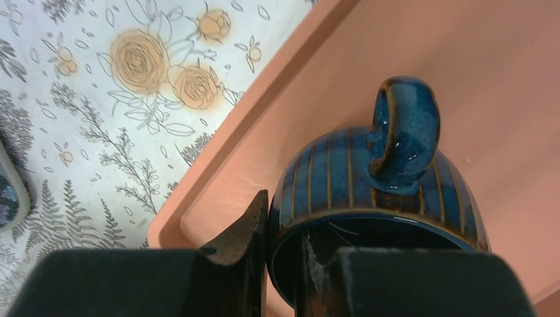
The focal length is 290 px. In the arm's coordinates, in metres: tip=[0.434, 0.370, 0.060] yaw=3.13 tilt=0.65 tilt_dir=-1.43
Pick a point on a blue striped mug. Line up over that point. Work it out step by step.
Blue striped mug: pixel (343, 185)
Spot straight below the gripper: (289, 173)
Gap right in the picture: about 0.027 m
Gap up in the picture: about 0.024 m (as if seen from straight overhead; perspective puts the point's pixel below the landing spot)
Picture right, in the arm's axes = (cos(yaw), sin(yaw)) = (cos(3.13), sin(3.13)) = (-1.000, 0.012)
Picture up, in the arm's axes = (-sin(yaw), cos(yaw)) = (-0.012, -1.000)
Move = gap right * picture right + gap up * picture up = 0.027 * (-1.000, 0.012) + 0.024 * (-0.012, -1.000) = (-0.027, -0.024) m
Goal = tip + move = (0.434, 0.370) + (-0.027, -0.024) = (0.407, 0.346) m
Length of the move = sqrt((-0.027)^2 + (-0.024)^2) = 0.036 m
Lined up before the move (within 0.02 m)? 0.036 >= 0.02, so no
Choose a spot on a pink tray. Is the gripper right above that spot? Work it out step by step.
Pink tray: pixel (501, 79)
Spot straight below the gripper: (289, 173)
Gap right in the picture: about 0.113 m
Gap up in the picture: about 0.059 m
Picture right, in the arm's axes = (cos(yaw), sin(yaw)) = (cos(3.13), sin(3.13)) = (-1.000, 0.012)
Picture up, in the arm's axes = (-sin(yaw), cos(yaw)) = (-0.012, -1.000)
Move = gap right * picture right + gap up * picture up = 0.113 * (-1.000, 0.012) + 0.059 * (-0.012, -1.000) = (-0.114, -0.058) m
Goal = tip + move = (0.434, 0.370) + (-0.114, -0.058) = (0.320, 0.312) m
Length of the move = sqrt((-0.114)^2 + (-0.058)^2) = 0.128 m
Lined up (within 0.02 m)? 0.128 >= 0.02, so no
